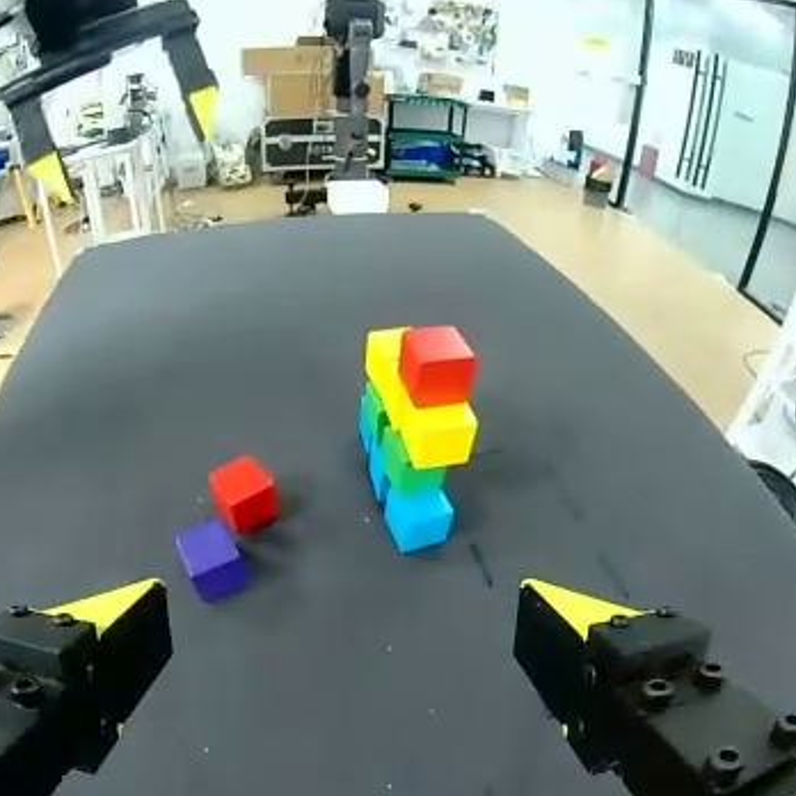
**Question:** In a mirrored, selfie-style preview of this shot, which way from the green cube at <408, 479> is the red cube at <245, 497>: left or right?
**Answer:** Right.

**Question:** Which way does the green cube at <408, 479> slide in the picture if it's pulled away from the purple cube at <216, 566>, left or right?
**Answer:** Right.

**Question:** If the yellow cube at <440, 435> and the red cube at <245, 497> got mixed up and traded places, where would the red cube at <245, 497> sit relative to the yellow cube at <440, 435> afterward, right or left?
**Answer:** Right.

**Question:** Turning the camera which way, right or left, would succeed in moving the purple cube at <216, 566> toward the centre of the frame?
**Answer:** Left.

